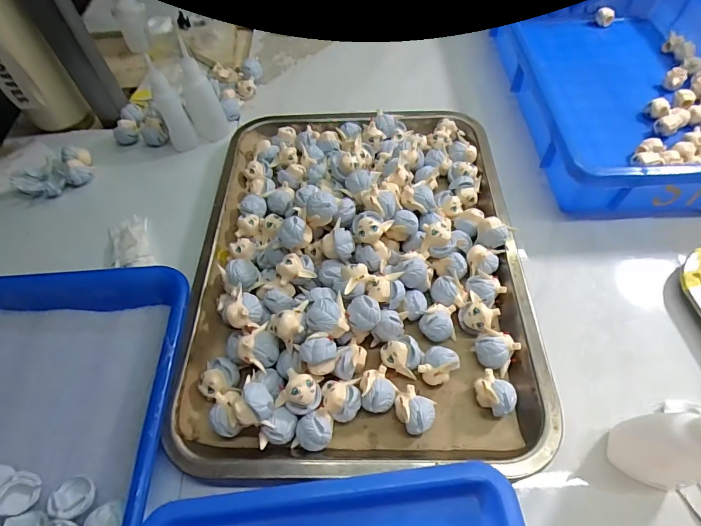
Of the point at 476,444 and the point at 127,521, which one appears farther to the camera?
the point at 476,444

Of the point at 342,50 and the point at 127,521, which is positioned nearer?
the point at 127,521

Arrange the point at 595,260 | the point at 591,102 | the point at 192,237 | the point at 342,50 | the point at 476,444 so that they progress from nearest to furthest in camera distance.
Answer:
the point at 476,444 → the point at 595,260 → the point at 192,237 → the point at 591,102 → the point at 342,50

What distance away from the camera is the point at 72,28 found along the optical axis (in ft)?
1.359

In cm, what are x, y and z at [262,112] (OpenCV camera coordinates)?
(-10.5, -17.9, 48.7)

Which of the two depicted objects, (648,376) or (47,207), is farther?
(47,207)

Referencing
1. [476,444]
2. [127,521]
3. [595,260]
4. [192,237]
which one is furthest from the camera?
[192,237]

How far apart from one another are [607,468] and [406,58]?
0.492 meters

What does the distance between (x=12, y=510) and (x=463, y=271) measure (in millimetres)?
335

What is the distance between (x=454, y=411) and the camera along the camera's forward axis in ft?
0.935

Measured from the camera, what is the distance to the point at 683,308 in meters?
0.322

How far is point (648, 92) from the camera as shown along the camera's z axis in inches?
18.40

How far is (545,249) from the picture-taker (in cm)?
35.9

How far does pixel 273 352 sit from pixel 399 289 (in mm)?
100

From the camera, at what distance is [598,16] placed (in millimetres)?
547

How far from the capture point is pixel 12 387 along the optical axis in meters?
0.305

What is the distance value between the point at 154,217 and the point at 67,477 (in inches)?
9.09

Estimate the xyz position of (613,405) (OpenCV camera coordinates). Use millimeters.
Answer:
(181, 98, 282)

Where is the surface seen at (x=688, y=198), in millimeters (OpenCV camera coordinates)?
(300, -57, 364)

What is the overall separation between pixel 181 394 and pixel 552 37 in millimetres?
606

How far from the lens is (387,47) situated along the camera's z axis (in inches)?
21.39

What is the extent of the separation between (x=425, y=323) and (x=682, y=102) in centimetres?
39.4

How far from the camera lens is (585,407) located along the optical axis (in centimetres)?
28.2
